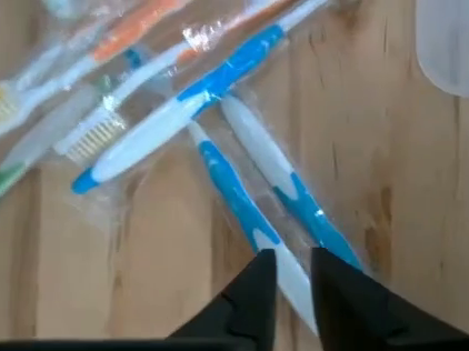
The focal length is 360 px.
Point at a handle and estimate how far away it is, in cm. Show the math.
Position in the image: (270, 159)
Opposite edges: (276, 196), (300, 179)
Size in pixels = √((300 − 276)² + (196 − 179)²) = 29 px
Real size ≈ 1.4 cm
Distance = focal length × real size / size in pixels = 360 × 1.4 / 29 = 17.4 cm
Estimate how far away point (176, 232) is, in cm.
17.5
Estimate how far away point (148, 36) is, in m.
0.181
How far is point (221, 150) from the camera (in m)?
0.175
